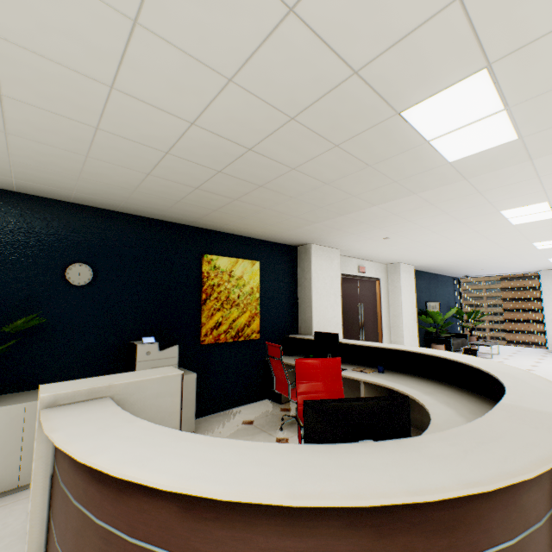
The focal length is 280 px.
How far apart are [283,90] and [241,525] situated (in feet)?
6.89

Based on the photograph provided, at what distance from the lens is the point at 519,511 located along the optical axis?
1069 millimetres

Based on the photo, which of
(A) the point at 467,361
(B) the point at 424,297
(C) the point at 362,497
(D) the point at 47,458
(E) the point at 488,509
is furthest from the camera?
(B) the point at 424,297

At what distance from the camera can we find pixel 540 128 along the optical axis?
203cm

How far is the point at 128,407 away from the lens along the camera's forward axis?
75.0 inches

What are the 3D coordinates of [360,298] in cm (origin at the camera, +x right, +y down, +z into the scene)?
(233, 63, 766)

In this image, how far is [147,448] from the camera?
45.7 inches

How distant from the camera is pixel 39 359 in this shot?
3117mm

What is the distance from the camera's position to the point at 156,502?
3.37 ft

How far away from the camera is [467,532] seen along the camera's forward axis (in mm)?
973

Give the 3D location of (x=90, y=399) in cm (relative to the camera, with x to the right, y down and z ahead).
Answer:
(-119, 79, 177)

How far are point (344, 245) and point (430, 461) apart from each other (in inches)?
202

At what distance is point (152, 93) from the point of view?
168cm

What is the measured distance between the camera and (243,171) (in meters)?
2.65

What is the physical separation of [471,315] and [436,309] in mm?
1841

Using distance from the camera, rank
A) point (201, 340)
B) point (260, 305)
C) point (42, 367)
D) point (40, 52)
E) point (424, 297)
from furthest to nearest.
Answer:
1. point (424, 297)
2. point (260, 305)
3. point (201, 340)
4. point (42, 367)
5. point (40, 52)

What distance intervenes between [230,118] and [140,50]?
2.09 ft

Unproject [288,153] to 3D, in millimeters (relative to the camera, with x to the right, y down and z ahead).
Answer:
(107, -1042, 2355)

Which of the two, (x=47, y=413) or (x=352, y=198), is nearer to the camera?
(x=47, y=413)

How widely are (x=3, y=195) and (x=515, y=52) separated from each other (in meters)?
4.53

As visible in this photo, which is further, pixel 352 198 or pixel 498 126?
pixel 352 198

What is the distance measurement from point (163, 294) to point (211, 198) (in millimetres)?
1674

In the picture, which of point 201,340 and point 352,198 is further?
point 201,340
